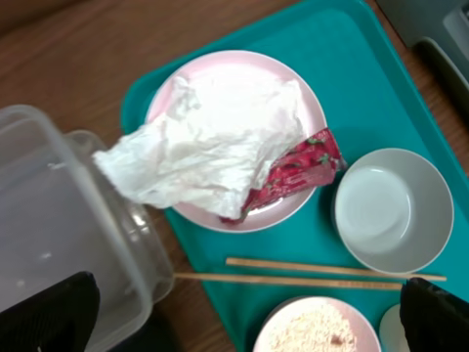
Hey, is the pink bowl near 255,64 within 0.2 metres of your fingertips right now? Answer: no
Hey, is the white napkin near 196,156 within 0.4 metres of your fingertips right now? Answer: yes
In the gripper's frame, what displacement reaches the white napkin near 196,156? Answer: 0.056 metres to the left, 0.055 metres down and 0.236 metres forward
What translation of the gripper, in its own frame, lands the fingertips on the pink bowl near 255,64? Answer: 0.005 metres to the right, 0.032 metres up and 0.279 metres forward
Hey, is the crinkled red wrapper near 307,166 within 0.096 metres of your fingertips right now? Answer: no
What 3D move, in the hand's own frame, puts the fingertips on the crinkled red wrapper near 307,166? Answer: 0.053 metres to the right, 0.051 metres down and 0.203 metres forward
